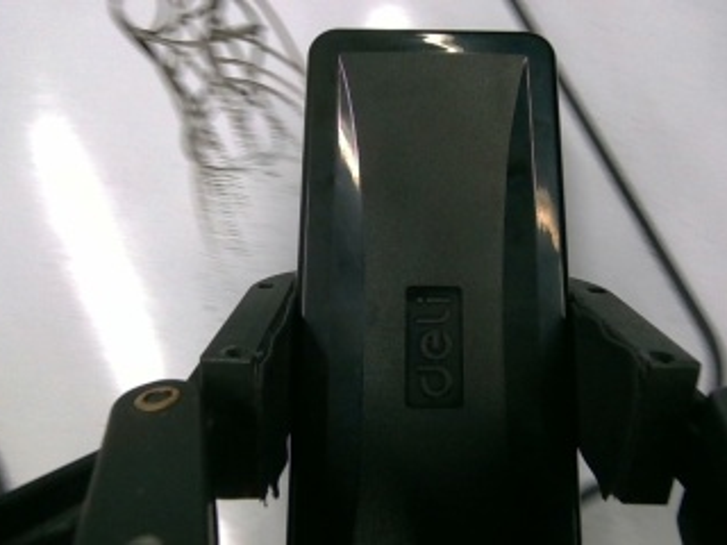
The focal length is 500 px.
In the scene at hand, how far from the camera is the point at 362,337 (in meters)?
0.079

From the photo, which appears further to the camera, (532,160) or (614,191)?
(614,191)

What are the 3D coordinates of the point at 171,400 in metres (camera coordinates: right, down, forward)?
(-0.023, 0.015, 0.059)

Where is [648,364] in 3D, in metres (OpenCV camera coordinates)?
(0.036, 0.012, 0.061)

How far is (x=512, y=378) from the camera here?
0.077 metres

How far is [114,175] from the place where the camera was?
12.2cm

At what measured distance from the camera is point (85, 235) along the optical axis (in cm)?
11.9

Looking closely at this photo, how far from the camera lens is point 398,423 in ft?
0.249

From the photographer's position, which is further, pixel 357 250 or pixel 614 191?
pixel 614 191

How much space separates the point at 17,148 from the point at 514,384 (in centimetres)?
12.7

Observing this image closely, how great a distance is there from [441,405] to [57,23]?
13.5cm

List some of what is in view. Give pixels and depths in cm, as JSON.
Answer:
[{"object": "glossy black rectangular plastic eraser", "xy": [428, 282], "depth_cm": 8.0}]

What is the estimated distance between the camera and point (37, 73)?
126 millimetres

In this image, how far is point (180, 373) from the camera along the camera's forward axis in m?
0.114

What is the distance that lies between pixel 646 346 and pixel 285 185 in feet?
0.286

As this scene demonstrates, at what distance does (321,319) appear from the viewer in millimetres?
80

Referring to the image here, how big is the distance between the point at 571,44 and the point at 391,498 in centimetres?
12.9
